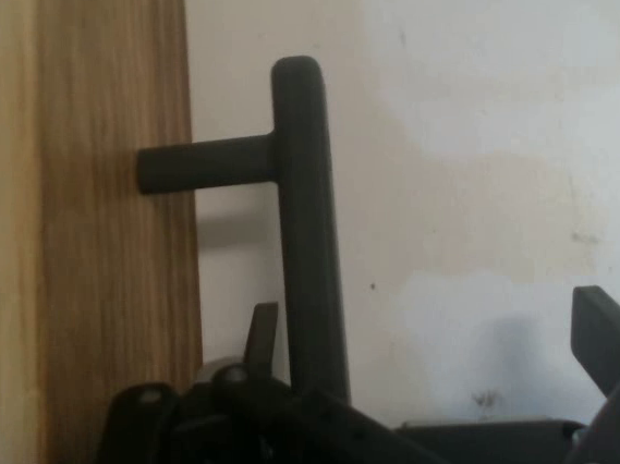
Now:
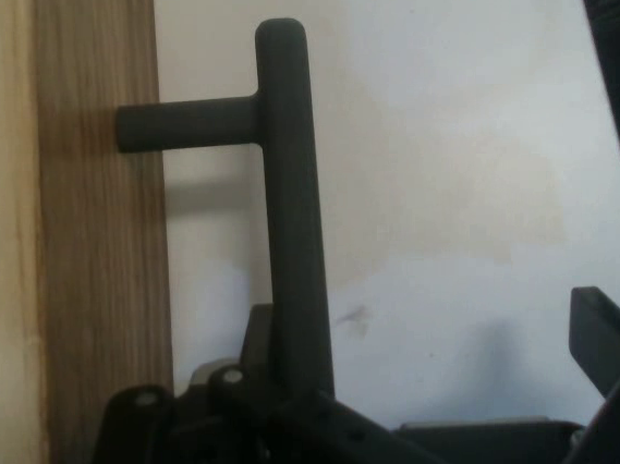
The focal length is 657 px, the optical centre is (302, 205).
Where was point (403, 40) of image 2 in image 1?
out of view
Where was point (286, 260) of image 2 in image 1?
moved
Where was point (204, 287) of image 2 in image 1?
out of view
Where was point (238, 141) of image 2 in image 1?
moved
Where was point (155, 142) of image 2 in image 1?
moved
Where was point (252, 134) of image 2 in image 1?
moved
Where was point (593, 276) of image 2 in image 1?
out of view
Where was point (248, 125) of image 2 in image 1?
moved
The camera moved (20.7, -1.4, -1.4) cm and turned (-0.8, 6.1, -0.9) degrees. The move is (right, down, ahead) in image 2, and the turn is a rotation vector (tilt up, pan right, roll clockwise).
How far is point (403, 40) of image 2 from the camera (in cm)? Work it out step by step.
Same point in image 1: out of view, so can't triangulate
Estimated depth ≈ 25.4 cm
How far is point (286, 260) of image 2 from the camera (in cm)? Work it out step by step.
Same point in image 1: it moved, so can't triangulate
Estimated depth ≈ 15.6 cm
